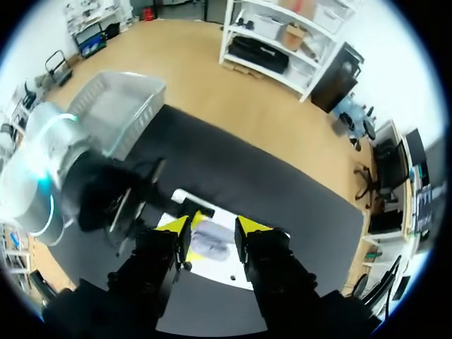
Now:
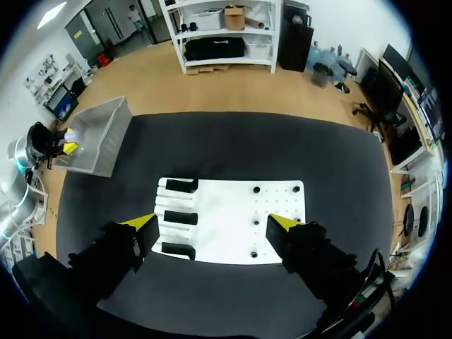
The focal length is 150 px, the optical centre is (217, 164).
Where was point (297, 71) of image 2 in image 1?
[323, 111]
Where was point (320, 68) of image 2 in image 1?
[345, 118]
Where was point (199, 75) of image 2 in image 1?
[232, 73]
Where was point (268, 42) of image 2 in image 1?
[310, 72]
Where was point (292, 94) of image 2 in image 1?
[309, 130]
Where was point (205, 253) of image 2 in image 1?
[199, 267]
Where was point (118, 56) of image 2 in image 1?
[163, 16]
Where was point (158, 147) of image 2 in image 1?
[183, 155]
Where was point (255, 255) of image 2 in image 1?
[234, 278]
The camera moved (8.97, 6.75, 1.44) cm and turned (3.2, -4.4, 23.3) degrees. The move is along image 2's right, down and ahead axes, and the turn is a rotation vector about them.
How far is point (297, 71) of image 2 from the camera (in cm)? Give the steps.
Match in image 1: (323, 111)
Lens distortion: too large to triangulate
Depth ≈ 152.5 cm
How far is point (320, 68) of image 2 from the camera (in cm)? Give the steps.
Match in image 1: (345, 118)
Lens distortion: too large to triangulate
Depth ≈ 118.9 cm
